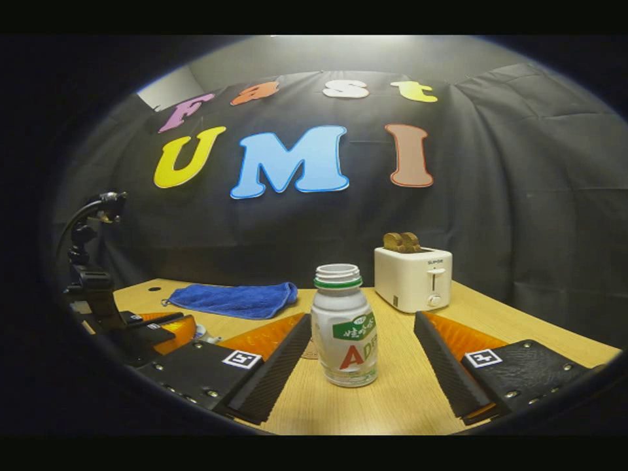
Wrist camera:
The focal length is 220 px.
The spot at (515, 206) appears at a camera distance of 50.3 cm.
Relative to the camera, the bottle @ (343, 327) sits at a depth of 16.4 cm.
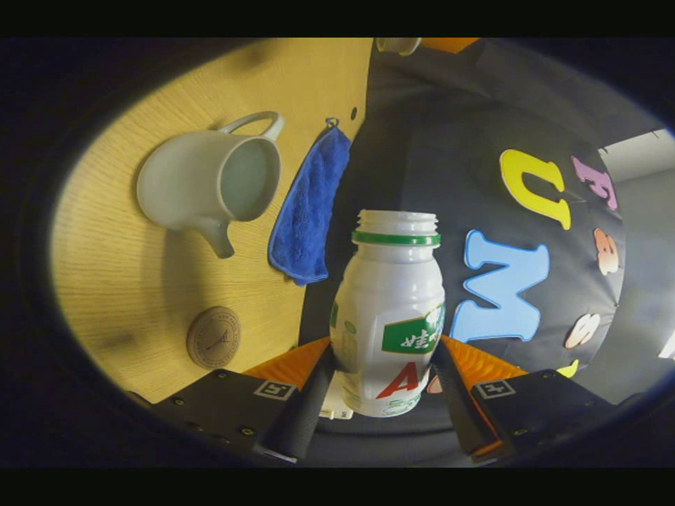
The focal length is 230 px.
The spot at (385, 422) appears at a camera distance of 42.0 cm.
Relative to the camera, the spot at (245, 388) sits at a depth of 7.1 cm.
